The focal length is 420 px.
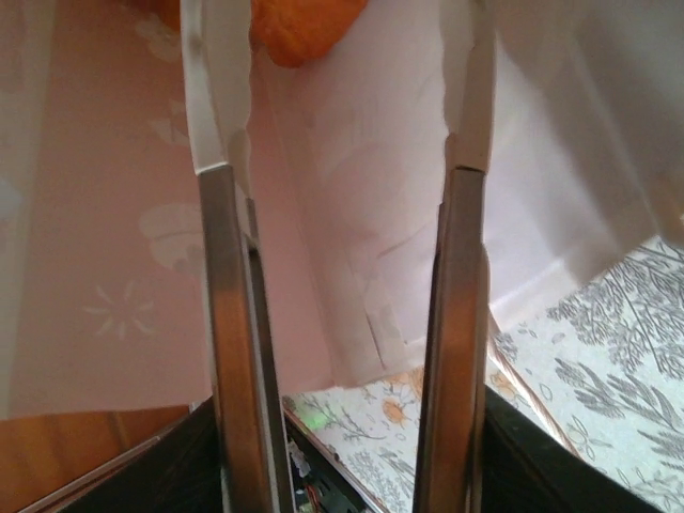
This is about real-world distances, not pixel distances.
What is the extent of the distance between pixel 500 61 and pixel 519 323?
12.0 centimetres

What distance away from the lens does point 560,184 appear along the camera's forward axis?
17.0 cm

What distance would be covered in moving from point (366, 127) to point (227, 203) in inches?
6.63

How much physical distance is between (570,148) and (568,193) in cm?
1.8

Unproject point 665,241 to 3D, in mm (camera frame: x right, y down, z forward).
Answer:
(116, -7, 149)

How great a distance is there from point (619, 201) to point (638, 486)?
0.129 m

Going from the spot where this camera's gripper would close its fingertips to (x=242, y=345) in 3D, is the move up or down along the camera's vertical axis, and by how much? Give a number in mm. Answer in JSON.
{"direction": "up", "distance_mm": 17}

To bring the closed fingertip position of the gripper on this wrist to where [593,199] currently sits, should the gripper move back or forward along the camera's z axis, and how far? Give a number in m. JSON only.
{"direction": "forward", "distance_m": 0.066}

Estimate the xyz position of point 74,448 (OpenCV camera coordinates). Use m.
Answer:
(-0.409, 0.285, 0.625)

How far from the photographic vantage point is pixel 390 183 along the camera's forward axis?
23.2cm

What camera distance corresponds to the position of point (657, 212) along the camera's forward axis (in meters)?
0.148

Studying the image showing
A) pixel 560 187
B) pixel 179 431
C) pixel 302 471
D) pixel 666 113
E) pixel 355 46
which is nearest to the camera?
pixel 179 431

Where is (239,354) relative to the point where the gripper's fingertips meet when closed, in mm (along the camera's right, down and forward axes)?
(-21, -15, -22)

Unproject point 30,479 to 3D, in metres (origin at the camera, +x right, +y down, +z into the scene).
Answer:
(-0.452, 0.316, 0.596)

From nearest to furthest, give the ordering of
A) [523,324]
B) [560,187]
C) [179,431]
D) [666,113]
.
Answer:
1. [179,431]
2. [666,113]
3. [560,187]
4. [523,324]

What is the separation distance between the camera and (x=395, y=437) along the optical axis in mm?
310

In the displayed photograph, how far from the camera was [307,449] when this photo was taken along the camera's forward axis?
16.32 inches

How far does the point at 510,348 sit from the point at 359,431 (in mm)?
181

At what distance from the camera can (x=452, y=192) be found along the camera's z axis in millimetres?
82

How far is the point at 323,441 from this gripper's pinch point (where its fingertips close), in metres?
0.338

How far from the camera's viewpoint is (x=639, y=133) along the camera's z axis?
0.475 feet

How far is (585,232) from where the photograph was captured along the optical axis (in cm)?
16.8

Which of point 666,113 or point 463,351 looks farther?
point 666,113

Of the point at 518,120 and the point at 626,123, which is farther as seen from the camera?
the point at 518,120

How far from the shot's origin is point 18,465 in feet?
1.881

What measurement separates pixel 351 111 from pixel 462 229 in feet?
0.587

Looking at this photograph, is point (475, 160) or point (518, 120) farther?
point (518, 120)
